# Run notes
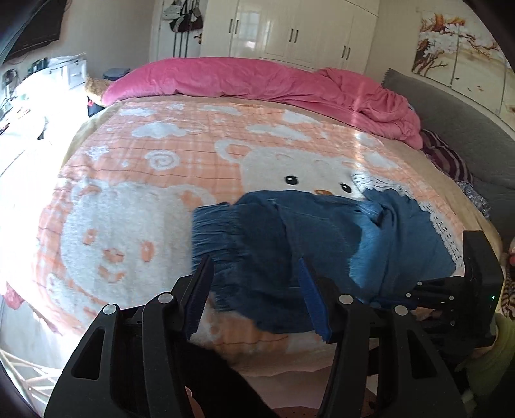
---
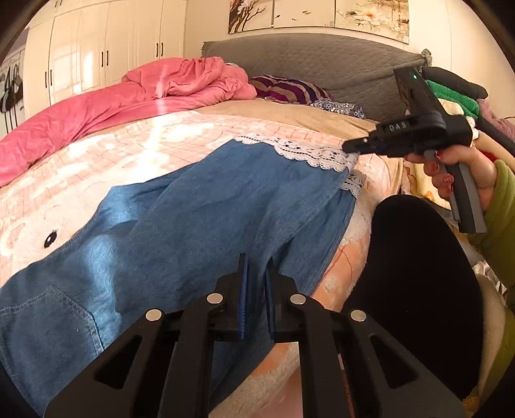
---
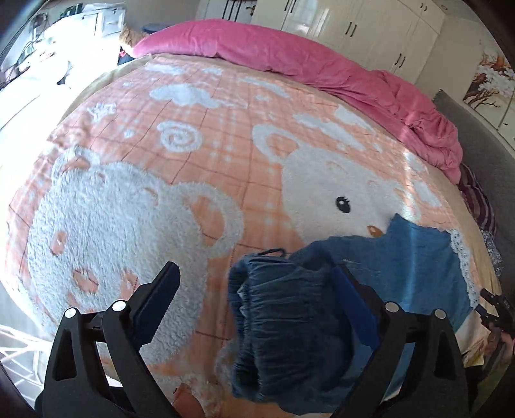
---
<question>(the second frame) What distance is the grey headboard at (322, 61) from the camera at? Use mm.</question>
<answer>1014 mm</answer>
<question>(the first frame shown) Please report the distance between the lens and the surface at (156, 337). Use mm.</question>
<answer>51 mm</answer>
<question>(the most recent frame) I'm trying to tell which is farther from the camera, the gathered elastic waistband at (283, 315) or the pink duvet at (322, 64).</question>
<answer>the pink duvet</answer>
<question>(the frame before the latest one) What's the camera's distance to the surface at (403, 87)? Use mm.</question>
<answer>165 mm</answer>
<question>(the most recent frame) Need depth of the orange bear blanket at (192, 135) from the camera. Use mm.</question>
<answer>245 mm</answer>
